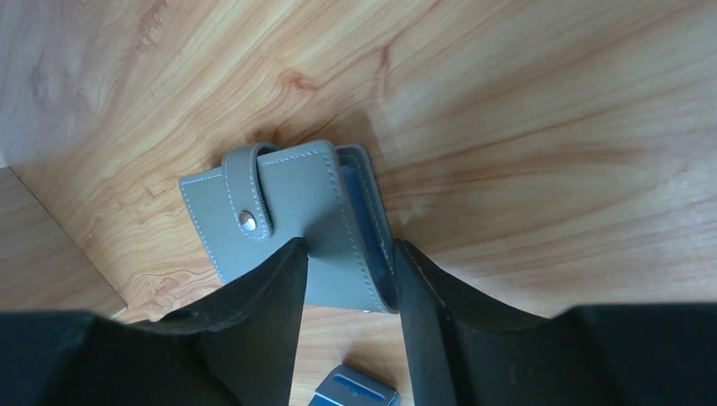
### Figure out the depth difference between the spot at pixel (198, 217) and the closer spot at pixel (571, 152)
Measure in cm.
8.0

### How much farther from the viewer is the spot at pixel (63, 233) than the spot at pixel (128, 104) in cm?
15.9

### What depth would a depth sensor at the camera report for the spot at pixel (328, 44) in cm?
13.0

